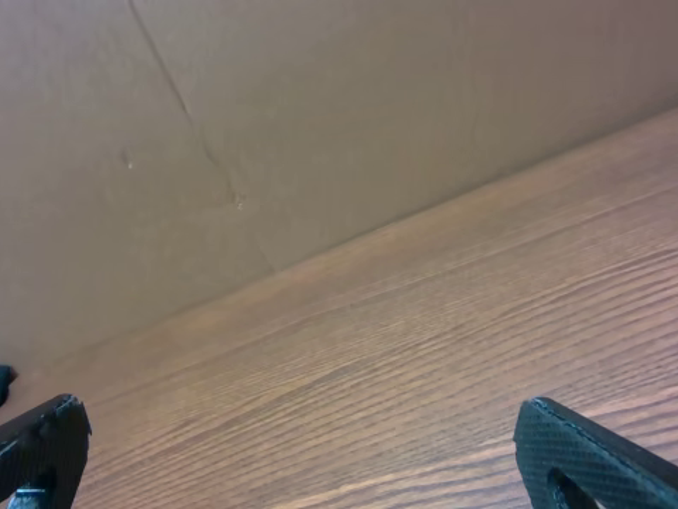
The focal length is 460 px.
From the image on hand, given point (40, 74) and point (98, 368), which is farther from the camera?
point (98, 368)

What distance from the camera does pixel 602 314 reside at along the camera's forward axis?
0.35 meters

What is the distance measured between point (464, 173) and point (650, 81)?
24.0cm

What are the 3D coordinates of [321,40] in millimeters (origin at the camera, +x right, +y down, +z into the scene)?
(-21, -243, 518)

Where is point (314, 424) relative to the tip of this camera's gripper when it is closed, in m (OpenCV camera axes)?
(-0.012, 0.101, 0.269)

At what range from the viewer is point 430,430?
0.32 meters

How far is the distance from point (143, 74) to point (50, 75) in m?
0.11

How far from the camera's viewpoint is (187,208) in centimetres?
59.5

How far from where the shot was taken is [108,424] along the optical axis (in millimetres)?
479

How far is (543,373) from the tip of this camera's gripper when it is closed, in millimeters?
277

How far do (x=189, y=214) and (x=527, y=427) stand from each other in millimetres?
564

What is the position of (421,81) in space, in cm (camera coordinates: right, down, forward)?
(9.7, -20.6, 55.3)

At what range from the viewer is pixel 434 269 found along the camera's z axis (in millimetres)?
491

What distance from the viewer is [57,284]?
0.63 meters

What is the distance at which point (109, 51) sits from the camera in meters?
0.49

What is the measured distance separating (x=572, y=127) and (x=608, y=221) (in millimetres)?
206

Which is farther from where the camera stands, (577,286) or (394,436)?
(577,286)

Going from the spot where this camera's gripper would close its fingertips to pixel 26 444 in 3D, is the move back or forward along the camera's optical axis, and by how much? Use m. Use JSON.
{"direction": "back", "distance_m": 0.024}

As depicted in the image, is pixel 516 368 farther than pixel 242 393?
No

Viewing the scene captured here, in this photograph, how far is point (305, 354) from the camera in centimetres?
45.2

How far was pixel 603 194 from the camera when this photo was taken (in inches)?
19.14

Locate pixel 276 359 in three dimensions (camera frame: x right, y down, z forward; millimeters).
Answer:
(-65, 107, 462)

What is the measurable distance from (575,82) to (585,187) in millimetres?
149

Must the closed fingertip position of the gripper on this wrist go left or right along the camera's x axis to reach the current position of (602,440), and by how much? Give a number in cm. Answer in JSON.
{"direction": "right", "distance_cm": 4.9}

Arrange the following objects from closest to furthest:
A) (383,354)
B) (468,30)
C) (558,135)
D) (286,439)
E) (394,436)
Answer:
1. (394,436)
2. (286,439)
3. (383,354)
4. (468,30)
5. (558,135)

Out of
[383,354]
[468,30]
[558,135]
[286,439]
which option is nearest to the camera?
[286,439]

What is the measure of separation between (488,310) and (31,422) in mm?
375
